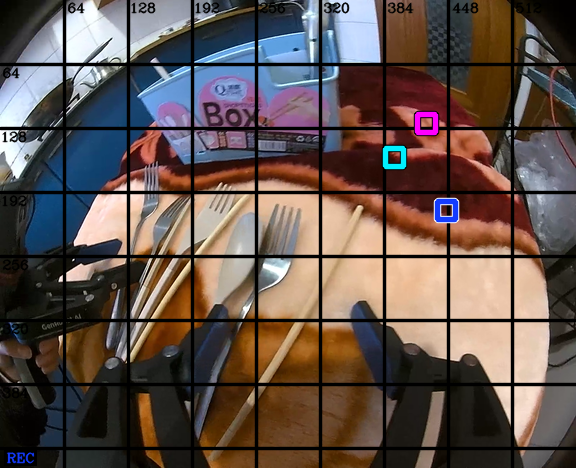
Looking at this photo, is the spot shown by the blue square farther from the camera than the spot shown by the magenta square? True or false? False.
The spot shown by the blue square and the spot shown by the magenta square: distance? Around 12.7 cm.
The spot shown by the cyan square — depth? Around 15.6 cm.
